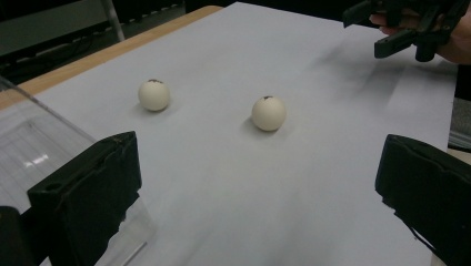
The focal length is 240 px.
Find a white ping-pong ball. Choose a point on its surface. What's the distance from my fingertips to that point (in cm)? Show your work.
Where the fingertips would meet: at (257, 147), depth ~ 11.2 cm
White ping-pong ball: at (269, 110), depth ~ 26.4 cm
Forward = object depth - fingertip depth = 26.4 - 11.2 = 15.2 cm
Right of the fingertips ~ 2.8 cm
Down from the fingertips ~ -3.1 cm
Straight-line distance = sqrt(forward**2 + right**2 + down**2) = sqrt(15.2**2 + 2.8**2 + (-3.1)**2) = 15.8 cm
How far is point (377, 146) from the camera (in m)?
0.267
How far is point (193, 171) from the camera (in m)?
0.248
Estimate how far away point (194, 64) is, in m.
0.408
